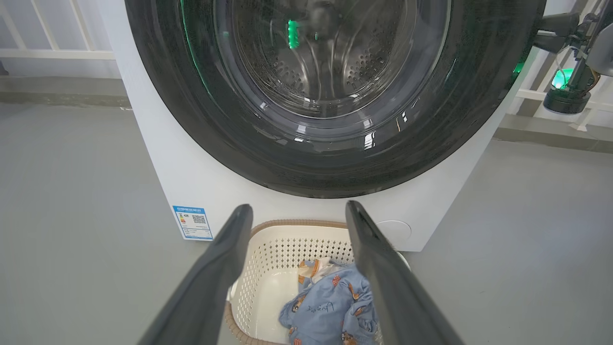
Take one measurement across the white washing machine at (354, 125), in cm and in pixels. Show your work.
Real span ≈ 57.7 cm
Edges: (139, 125), (497, 125)
Span in the image = 497 - 139 = 358 px
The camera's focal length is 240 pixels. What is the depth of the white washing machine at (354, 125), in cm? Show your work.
Depth = focal length * real span / span in the image = 240 * 57.7 / 358 = 38.7 cm
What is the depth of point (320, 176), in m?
0.391
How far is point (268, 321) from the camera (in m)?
0.447
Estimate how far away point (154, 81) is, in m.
0.309
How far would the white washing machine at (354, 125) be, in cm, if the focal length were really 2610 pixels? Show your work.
Depth = focal length * real span / span in the image = 2610 * 57.7 / 358 = 420.7 cm
